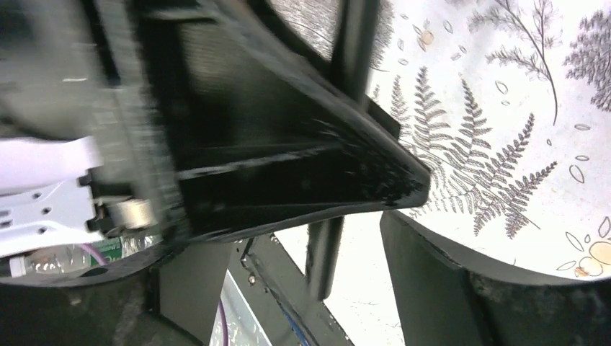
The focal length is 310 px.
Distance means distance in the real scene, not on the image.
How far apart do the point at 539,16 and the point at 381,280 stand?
20.3cm

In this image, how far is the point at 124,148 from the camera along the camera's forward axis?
0.275ft

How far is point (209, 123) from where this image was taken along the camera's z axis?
87 millimetres

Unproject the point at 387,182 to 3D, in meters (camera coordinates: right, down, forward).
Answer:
(0.026, 0.002, 0.102)

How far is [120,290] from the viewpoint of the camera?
0.062 m

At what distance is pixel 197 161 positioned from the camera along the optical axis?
0.087m

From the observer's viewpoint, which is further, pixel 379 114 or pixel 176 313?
pixel 379 114

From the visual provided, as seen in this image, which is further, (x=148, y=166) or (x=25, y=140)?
(x=25, y=140)

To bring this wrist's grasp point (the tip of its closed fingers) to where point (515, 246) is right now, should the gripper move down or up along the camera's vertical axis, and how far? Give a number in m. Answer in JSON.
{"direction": "down", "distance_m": 0.023}

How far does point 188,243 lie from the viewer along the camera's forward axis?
96mm

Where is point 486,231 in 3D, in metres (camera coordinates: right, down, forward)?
(0.111, 0.034, 0.192)

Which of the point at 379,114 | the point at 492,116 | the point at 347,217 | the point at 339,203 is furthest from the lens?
the point at 347,217

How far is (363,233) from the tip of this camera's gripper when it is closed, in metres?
0.126

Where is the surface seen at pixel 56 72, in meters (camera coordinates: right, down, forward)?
(-0.073, -0.030, 0.089)

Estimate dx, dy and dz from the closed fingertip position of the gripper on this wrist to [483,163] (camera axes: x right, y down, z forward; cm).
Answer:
(10.8, -2.6, 4.0)

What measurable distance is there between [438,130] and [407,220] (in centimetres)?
11.0

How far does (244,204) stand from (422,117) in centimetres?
16.1

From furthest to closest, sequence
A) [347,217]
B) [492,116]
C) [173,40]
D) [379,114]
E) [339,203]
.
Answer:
[347,217] → [492,116] → [379,114] → [339,203] → [173,40]

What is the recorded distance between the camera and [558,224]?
0.544ft

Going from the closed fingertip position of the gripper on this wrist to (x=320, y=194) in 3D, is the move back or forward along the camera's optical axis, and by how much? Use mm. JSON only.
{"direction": "back", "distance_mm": 48}

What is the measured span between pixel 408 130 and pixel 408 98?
22 mm

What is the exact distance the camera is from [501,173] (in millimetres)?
183

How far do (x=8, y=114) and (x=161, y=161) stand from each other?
0.197 feet

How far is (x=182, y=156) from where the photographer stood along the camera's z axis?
8.6 cm

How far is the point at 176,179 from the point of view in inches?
3.36

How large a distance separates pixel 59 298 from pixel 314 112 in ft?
0.226

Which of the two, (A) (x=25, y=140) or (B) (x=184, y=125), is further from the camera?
(A) (x=25, y=140)
